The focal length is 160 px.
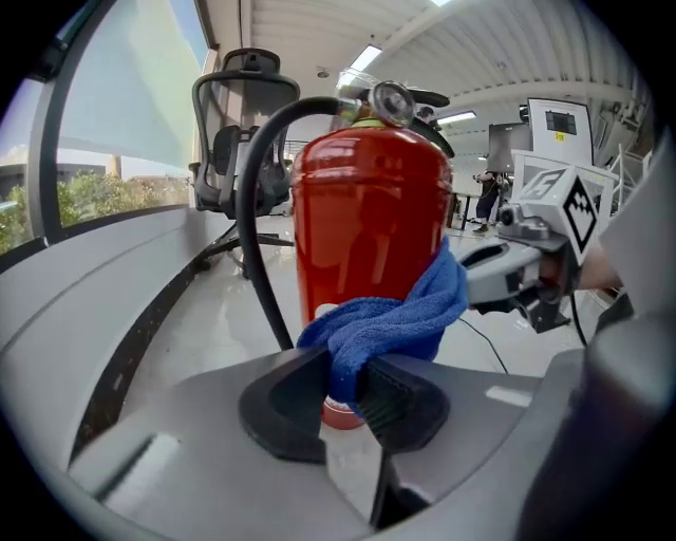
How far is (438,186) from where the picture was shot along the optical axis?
0.08 metres

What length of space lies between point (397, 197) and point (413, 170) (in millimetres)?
17

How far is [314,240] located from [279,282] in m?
0.69

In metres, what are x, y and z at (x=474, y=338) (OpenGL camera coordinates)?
(0.444, -0.229, -0.387)

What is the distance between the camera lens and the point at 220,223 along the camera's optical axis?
122.9cm

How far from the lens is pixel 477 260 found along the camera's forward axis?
145 mm

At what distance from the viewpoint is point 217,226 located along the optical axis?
3.761 feet

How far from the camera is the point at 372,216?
80mm

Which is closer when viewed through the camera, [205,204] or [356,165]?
[356,165]

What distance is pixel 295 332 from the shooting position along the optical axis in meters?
0.45

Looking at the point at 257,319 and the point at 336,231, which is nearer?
the point at 336,231

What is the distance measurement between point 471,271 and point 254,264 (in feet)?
0.58

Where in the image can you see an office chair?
(238, 127)

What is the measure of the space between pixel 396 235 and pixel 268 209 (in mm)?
805

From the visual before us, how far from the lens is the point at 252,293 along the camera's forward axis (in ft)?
2.09

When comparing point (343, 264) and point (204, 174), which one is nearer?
point (343, 264)

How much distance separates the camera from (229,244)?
0.87m

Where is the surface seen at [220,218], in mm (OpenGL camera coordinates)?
(-1045, 444, -1234)
